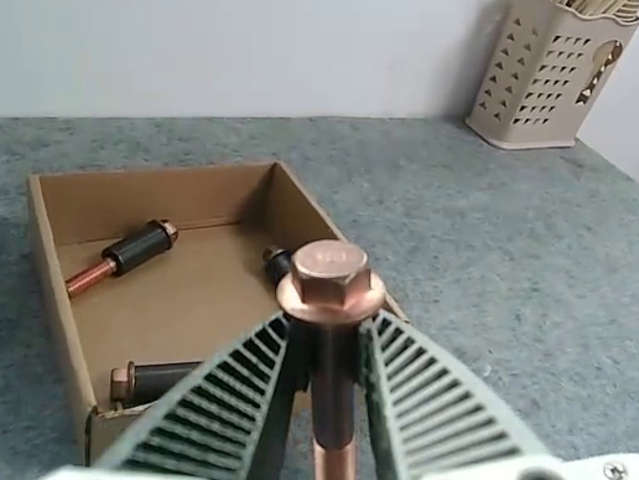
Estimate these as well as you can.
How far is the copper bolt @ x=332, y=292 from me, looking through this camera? 107mm.
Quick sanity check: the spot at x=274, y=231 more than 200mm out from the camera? Yes.
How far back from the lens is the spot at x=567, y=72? 608mm.
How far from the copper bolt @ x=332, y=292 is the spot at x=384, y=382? 20mm.
